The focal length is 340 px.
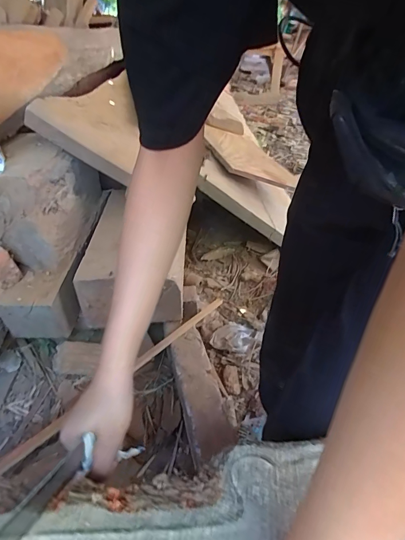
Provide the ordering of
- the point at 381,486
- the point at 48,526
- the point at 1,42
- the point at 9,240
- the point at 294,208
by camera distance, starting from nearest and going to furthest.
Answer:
the point at 381,486 < the point at 48,526 < the point at 294,208 < the point at 9,240 < the point at 1,42

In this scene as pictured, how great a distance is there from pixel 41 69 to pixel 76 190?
0.556 metres

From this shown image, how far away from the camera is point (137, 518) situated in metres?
0.224

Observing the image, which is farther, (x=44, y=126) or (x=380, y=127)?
(x=44, y=126)

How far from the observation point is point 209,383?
0.915 meters

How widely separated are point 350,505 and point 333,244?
0.348 metres

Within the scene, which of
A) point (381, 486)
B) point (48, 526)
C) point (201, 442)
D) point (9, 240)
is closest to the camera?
point (381, 486)

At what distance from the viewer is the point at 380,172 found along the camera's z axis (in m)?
0.300

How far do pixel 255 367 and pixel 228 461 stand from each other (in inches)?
34.36

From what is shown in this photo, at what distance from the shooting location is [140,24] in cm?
25.9

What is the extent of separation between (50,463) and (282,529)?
780 mm

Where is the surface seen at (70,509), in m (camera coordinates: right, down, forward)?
(-0.090, 0.164, 0.227)

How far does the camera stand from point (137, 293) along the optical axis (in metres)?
0.337

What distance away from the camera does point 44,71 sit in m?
1.278

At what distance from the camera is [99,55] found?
5.598 feet

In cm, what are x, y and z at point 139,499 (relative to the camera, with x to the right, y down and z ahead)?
(-4.5, 16.3, 23.7)

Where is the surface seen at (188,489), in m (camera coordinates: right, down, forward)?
(-0.011, 0.165, 0.252)

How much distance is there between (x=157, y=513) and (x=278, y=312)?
474 mm

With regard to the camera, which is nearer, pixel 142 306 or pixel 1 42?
pixel 142 306

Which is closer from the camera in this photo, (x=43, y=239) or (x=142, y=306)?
(x=142, y=306)

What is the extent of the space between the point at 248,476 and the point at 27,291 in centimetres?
83.8

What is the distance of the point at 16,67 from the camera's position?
1.151 metres

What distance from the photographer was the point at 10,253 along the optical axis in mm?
912
